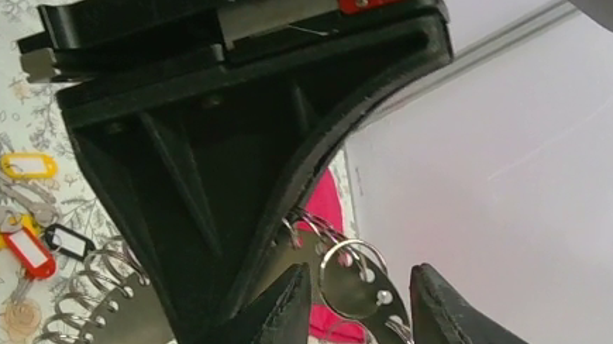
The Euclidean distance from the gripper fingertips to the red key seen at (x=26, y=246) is 0.37 meters.
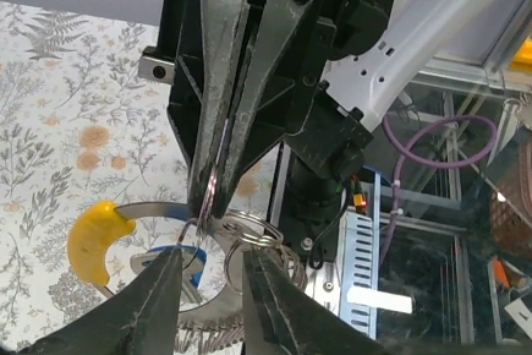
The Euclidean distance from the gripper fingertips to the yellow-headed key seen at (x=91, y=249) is 0.06 meters.
